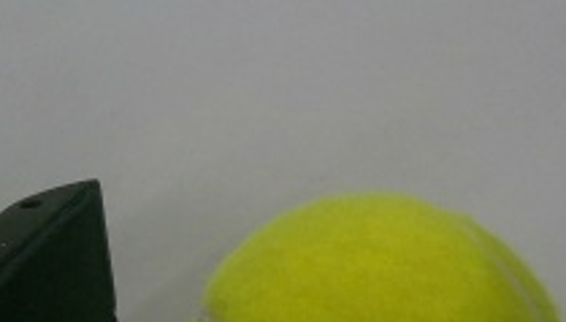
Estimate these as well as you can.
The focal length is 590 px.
Q1. How far does the spot at pixel <315, 120> sit from the spot at pixel <115, 79>, in cm?
A1. 5.5 cm

Q2. Distance of the spot at pixel <375, 106> from the lens, in cm?
A2. 17.2 cm

Q3. Depth to the spot at pixel <315, 120>, please. In cm, please.
A3. 16.6 cm

Q4. Judging by depth only, is the spot at pixel <272, 52> nearer to the viewer than the spot at pixel <204, 253>?
A4. no

